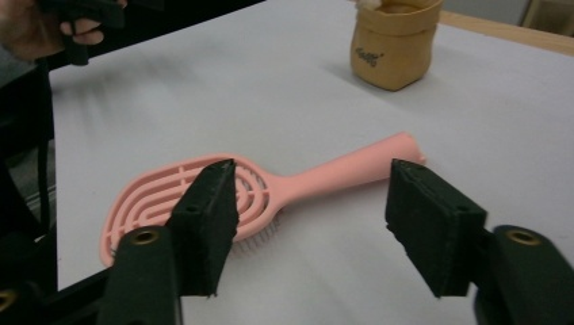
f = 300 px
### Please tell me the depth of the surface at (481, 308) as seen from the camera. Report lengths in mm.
66 mm

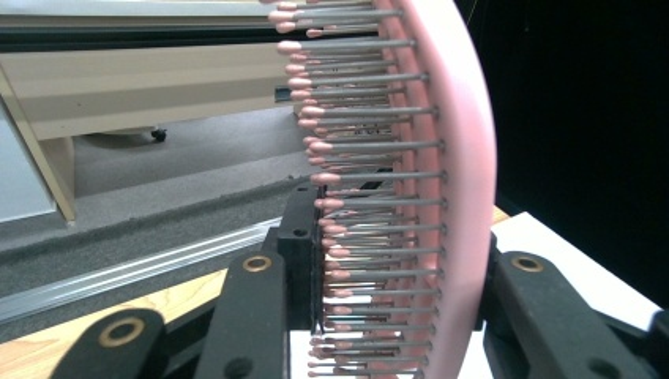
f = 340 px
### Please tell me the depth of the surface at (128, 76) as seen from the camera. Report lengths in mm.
1073 mm

